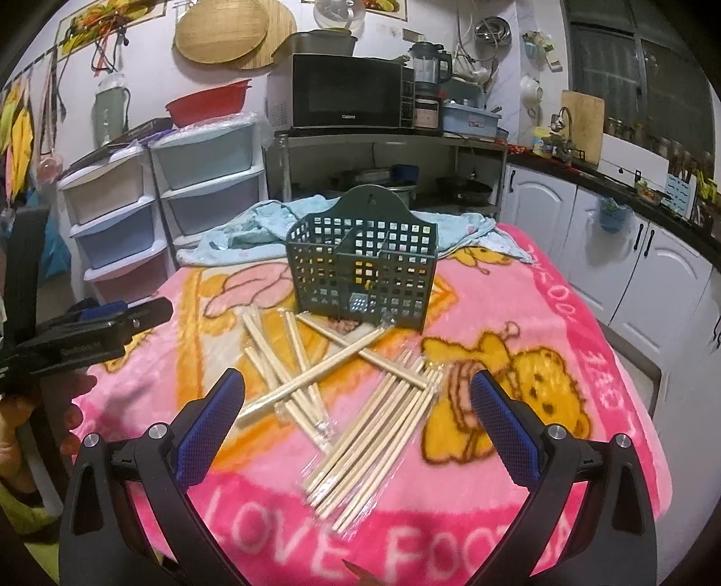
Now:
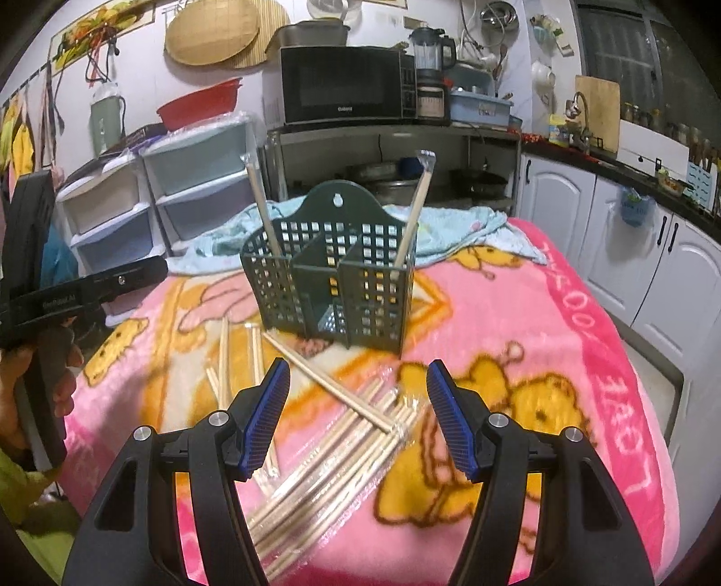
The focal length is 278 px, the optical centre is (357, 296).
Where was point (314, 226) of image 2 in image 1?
[347, 221]
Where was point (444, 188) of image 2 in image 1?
[432, 195]
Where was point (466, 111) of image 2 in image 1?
[457, 122]
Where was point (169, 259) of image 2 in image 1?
[181, 251]
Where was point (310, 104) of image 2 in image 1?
[317, 110]
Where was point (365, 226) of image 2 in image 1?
[392, 224]
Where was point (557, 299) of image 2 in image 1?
[543, 291]
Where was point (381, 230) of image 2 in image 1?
[406, 228]
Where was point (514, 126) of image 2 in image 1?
[501, 137]
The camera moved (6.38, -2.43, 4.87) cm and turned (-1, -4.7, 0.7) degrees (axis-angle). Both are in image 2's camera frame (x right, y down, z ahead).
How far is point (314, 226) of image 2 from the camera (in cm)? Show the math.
In image 1: (347, 221)
Lens distortion: small
Corrected for the turn = (347, 221) rotated by (1, 4.7, -0.7) degrees = (369, 216)
Shift in x = 369 - 314 = 55 px
Pixels from centre = 369 - 357 = 12 px
Depth = (focal length * move right - pixels from centre * move ahead) / shift = (278 * 6.38 - 12 * 4.87) / 55 = (1773.64 - 58.44) / 55 = 1715.2 / 55 = 31.2 cm
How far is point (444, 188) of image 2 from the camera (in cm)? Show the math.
In image 1: (432, 195)
Lens distortion: too large to triangulate
Depth: about 131.2 cm
